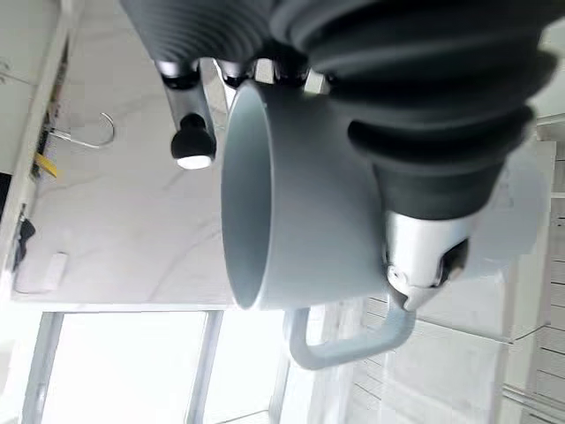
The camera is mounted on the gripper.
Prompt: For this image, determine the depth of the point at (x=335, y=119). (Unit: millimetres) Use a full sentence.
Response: The range from the camera to the point at (x=335, y=119) is 88 millimetres.

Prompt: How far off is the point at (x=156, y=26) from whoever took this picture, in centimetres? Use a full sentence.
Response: From the lens, the point at (x=156, y=26) is about 7.1 centimetres away.

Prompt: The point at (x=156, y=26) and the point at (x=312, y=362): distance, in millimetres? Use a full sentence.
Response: The point at (x=312, y=362) lies at a distance from the point at (x=156, y=26) of about 119 millimetres.

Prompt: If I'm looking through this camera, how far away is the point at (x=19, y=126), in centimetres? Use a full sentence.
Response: The camera sees the point at (x=19, y=126) at a depth of 111.7 centimetres.

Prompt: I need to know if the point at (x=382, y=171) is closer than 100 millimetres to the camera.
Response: Yes

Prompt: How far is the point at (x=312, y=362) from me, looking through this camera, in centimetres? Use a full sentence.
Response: The range from the camera to the point at (x=312, y=362) is 10.8 centimetres.

